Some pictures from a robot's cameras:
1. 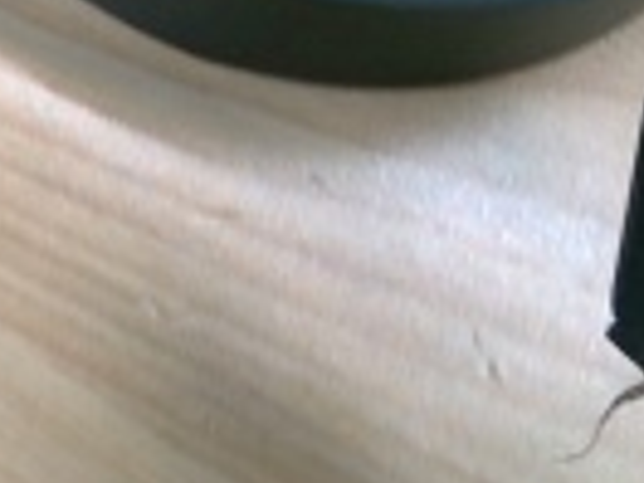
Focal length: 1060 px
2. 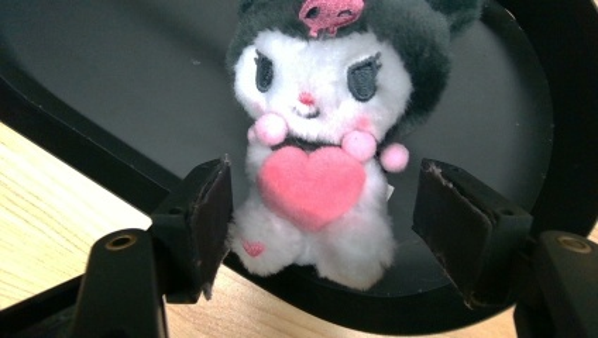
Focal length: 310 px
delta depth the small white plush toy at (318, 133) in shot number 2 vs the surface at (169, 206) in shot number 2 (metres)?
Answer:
around 0.037 meters
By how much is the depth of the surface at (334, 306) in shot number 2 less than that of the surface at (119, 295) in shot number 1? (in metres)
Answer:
0.021 meters
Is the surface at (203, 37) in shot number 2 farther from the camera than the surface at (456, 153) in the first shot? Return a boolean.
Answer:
false
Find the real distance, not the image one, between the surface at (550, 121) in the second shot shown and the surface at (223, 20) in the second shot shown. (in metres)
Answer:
around 0.152 meters
